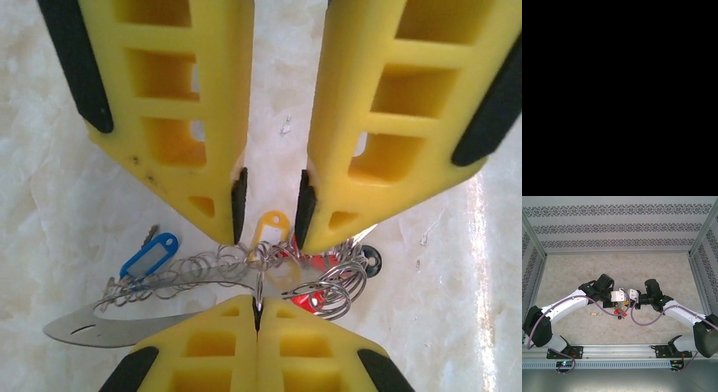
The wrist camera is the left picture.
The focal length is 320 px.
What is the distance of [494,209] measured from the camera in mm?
204

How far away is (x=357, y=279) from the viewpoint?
0.217 meters

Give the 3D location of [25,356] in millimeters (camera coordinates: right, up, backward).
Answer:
(-194, -134, -268)

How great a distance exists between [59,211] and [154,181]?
26.6 centimetres

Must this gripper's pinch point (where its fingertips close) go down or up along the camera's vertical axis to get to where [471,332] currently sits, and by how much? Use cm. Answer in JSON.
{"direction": "down", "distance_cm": 4.9}

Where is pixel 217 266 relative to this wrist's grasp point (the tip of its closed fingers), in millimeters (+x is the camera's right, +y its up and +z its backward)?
(-29, -16, -146)

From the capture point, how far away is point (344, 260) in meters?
0.218

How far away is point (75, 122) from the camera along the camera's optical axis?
288 millimetres

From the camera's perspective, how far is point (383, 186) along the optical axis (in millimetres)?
57

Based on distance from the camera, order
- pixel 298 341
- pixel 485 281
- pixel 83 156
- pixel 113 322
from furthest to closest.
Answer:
pixel 83 156, pixel 113 322, pixel 485 281, pixel 298 341

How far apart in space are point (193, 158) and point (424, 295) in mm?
201

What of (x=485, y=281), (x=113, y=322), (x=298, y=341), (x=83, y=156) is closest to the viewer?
(x=298, y=341)

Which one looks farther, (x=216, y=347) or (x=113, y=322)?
(x=113, y=322)

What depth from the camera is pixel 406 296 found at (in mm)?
209

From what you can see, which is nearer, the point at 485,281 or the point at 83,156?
the point at 485,281

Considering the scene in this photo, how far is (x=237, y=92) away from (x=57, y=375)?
1.004 ft

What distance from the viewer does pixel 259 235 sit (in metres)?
0.236

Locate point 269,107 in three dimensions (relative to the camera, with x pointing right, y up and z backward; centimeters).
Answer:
(1.1, 7.0, -24.7)

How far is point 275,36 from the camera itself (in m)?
0.254

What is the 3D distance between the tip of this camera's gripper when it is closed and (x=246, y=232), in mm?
146

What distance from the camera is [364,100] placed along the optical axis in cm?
4.8

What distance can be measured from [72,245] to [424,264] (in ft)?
0.901

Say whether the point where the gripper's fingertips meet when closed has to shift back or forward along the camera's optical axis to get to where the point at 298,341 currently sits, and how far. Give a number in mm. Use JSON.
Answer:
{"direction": "back", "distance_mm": 20}

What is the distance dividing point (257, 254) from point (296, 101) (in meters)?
0.118

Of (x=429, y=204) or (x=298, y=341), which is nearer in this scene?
(x=298, y=341)

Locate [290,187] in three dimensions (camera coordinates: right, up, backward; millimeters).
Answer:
(26, 8, -236)

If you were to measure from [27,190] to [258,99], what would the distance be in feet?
0.739
